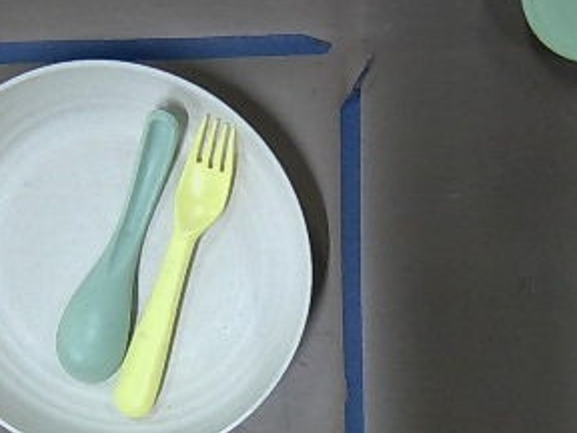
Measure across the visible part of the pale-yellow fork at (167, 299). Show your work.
Physical size ~ 16.3 cm
Opposite edges: (130, 418), (225, 122)
Size in the image = sqrt((225 - 130)**2 + (418 - 122)**2) = 311 px
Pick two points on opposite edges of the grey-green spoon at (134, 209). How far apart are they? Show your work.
Physical size ~ 15.2 cm
Opposite edges: (78, 380), (169, 106)
Size in the image = sqrt((169 - 78)**2 + (380 - 106)**2) = 289 px
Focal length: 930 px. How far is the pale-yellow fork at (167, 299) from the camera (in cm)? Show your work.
Depth = focal length * physical size / size in the image = 930 * 16.3 / 311 = 48.7 cm
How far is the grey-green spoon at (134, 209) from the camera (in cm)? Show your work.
Depth = focal length * physical size / size in the image = 930 * 15.2 / 289 = 48.9 cm
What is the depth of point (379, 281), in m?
0.480
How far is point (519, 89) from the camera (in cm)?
45.0
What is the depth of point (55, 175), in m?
0.472
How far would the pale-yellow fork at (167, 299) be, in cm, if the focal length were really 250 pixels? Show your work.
Depth = focal length * physical size / size in the image = 250 * 16.3 / 311 = 13.1 cm
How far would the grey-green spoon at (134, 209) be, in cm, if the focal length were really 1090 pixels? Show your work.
Depth = focal length * physical size / size in the image = 1090 * 15.2 / 289 = 57.3 cm
